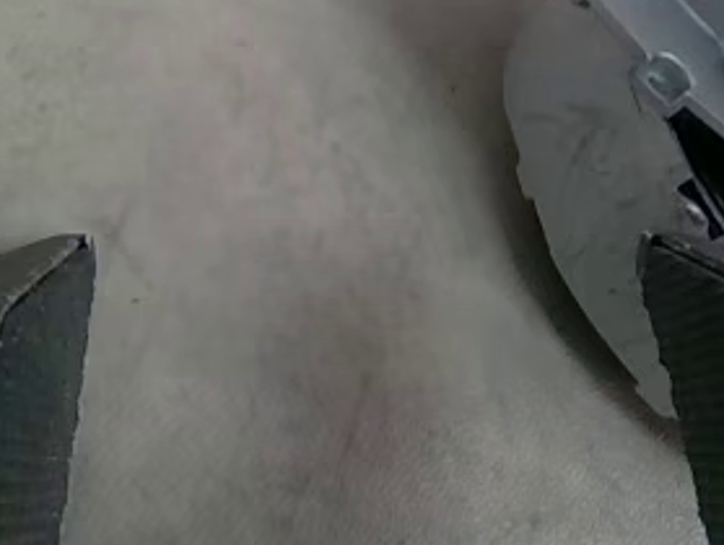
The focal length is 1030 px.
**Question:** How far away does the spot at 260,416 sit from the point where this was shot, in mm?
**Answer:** Somewhere near 107 millimeters.

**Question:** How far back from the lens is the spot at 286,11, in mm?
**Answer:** 140 millimeters from the camera.

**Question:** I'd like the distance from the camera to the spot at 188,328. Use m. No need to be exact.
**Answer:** I'd estimate 0.11 meters.

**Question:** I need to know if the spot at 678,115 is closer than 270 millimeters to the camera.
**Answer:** yes

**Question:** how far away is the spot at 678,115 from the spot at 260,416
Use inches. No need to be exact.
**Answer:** That's roughly 3 inches.

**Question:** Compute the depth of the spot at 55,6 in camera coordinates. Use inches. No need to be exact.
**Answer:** About 5 inches.

